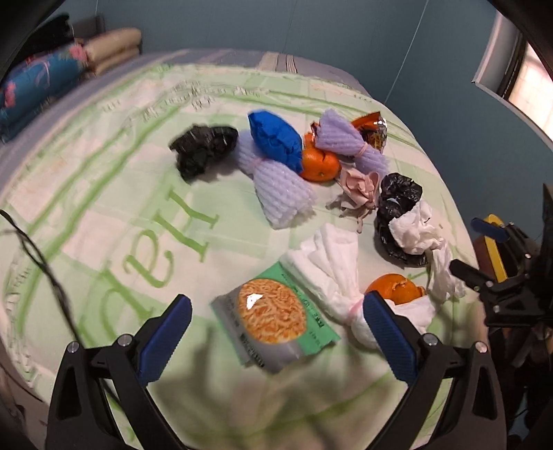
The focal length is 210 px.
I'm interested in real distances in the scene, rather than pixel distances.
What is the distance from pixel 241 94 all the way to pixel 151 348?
50.0 centimetres

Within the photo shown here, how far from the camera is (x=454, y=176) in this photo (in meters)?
0.66

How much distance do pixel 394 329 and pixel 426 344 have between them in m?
0.02

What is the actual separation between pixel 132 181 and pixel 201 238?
5.47 inches

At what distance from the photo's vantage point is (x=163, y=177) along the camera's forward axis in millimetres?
235

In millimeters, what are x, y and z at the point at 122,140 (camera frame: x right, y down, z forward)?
(-267, -164, 269)

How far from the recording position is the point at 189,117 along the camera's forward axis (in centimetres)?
32.3

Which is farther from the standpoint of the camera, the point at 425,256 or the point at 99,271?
the point at 425,256

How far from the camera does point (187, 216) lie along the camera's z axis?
0.21 meters

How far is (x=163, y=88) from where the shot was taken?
0.40m

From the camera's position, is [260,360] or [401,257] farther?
[401,257]

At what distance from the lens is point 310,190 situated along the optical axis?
210 mm

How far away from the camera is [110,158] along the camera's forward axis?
0.24m

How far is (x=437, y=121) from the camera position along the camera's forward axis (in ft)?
2.45

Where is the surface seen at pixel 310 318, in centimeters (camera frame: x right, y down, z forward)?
(2.3, 5.7, 13.8)

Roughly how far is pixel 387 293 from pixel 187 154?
24.9 centimetres

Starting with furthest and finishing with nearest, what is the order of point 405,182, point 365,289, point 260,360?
point 405,182
point 365,289
point 260,360

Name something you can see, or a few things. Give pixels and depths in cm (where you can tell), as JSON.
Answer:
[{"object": "green noodle packet", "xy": [273, 317], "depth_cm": 12.5}, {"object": "black cable", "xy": [45, 263]}]
